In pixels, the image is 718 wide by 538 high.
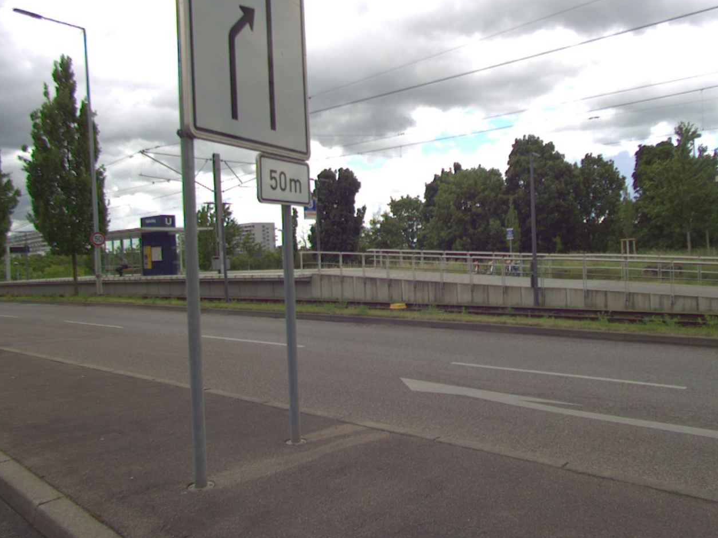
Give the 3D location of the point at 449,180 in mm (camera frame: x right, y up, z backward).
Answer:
(7445, 7038, -46483)

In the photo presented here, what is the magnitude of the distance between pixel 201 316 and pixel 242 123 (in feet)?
45.5

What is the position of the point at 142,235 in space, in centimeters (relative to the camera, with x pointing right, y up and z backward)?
(-1342, 206, -3637)

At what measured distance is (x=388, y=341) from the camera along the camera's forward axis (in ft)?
34.0

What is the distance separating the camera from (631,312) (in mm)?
14687

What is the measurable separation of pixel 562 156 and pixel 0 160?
126ft

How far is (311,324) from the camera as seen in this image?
13526mm

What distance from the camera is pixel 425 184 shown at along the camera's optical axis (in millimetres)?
51309

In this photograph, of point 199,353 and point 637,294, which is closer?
point 199,353

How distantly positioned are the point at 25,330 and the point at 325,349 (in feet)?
29.0

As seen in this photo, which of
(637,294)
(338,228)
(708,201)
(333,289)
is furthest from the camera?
(338,228)

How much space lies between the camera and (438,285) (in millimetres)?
20183

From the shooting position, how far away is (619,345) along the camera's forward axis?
9.08m

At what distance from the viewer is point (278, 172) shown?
4.17 meters

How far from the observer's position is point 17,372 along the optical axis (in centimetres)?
765

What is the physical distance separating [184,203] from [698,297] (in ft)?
49.9

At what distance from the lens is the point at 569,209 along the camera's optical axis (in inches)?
1641

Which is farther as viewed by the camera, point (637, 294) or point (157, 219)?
point (157, 219)

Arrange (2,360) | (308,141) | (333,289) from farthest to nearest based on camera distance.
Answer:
(333,289)
(2,360)
(308,141)

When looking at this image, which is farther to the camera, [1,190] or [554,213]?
[554,213]

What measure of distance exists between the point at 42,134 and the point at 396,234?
80.7 feet

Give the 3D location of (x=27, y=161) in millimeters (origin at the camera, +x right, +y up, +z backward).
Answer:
(-14260, 4520, -25454)

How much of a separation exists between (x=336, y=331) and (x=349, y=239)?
45234 millimetres
